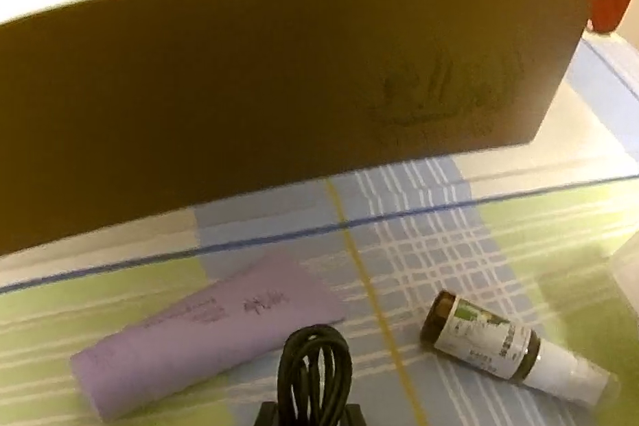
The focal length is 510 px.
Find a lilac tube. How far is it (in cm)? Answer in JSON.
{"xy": [245, 314], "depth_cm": 19.7}
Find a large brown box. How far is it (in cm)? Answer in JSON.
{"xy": [51, 106], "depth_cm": 16.4}
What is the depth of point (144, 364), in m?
0.175
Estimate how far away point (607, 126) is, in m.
0.318
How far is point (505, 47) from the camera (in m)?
0.215
